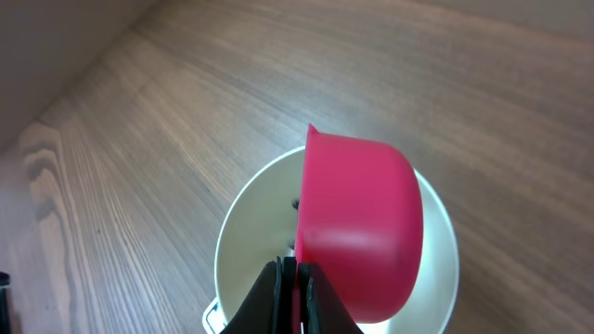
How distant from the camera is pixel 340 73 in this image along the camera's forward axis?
1.336 ft

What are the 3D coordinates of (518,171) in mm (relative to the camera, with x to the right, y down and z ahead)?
(206, 4, 273)

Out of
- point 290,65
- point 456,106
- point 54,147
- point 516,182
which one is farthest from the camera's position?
point 54,147

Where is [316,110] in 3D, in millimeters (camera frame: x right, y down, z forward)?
(30, -72, 393)

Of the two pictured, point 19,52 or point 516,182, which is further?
point 19,52

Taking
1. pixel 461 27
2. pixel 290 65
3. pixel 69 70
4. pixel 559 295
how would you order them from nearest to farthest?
1. pixel 559 295
2. pixel 461 27
3. pixel 290 65
4. pixel 69 70

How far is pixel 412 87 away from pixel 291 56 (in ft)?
0.63

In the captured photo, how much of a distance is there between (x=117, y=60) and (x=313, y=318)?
782mm

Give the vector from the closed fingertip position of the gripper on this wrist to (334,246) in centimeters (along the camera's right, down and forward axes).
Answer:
(1.4, -0.8, 0.7)

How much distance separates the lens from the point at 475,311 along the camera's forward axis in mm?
241

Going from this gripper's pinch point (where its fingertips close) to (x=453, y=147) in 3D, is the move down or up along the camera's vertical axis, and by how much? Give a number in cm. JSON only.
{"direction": "up", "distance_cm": 5.4}

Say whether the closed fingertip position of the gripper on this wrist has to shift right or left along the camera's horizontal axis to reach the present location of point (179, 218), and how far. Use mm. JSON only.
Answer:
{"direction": "left", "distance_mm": 152}

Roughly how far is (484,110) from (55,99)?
87.1cm

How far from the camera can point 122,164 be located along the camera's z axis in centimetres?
49.9

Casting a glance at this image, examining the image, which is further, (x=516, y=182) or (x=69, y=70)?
(x=69, y=70)

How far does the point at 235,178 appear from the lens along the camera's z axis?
1.293ft

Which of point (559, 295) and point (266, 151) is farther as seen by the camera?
point (266, 151)

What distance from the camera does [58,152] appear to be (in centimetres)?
59.8

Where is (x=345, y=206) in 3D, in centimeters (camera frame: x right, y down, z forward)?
(1.8, 1.4, 10.5)

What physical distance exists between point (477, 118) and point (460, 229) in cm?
12.1

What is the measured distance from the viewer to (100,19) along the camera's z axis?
0.69 metres

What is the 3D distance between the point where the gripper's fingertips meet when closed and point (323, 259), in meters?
0.01

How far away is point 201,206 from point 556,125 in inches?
15.51

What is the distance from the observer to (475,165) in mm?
290

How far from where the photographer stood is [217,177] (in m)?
0.41

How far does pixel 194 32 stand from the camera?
0.60 metres

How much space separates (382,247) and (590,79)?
1.078ft
